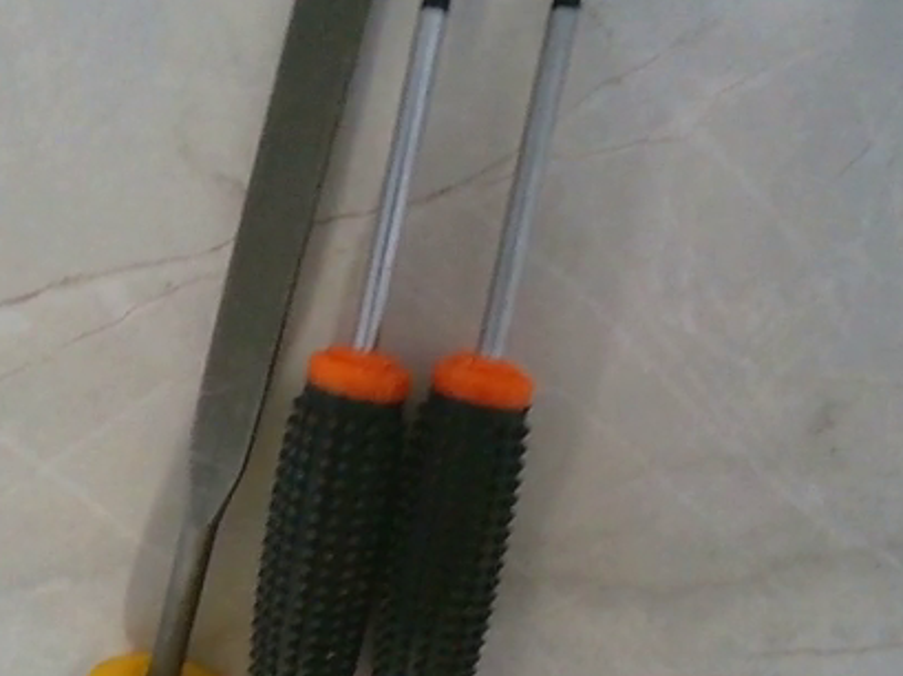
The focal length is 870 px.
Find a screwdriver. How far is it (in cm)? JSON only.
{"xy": [466, 442], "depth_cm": 9.3}
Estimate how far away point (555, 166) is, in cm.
9.5
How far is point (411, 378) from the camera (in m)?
0.101
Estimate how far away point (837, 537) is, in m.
0.109
